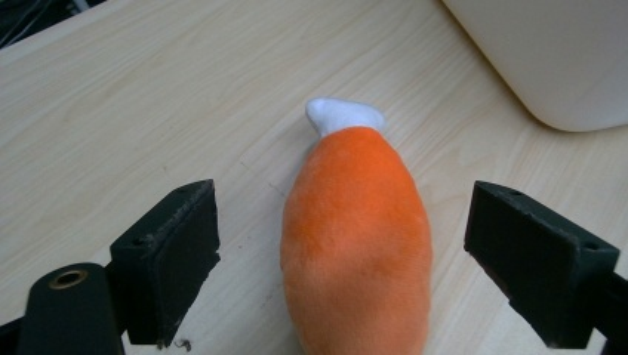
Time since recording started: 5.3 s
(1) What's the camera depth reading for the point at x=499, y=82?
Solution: ~25.6 centimetres
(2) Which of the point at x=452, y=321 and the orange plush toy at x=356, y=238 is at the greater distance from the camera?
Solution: The point at x=452, y=321
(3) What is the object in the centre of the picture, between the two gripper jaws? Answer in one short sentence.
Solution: It is a plush toy shaped like a chicken drumstick.
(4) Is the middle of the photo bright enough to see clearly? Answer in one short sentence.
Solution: Yes, the middle of the photo is lit well enough to see clearly.
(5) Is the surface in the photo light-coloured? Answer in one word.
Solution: Yes
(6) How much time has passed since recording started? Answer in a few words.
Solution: 5.3 seconds
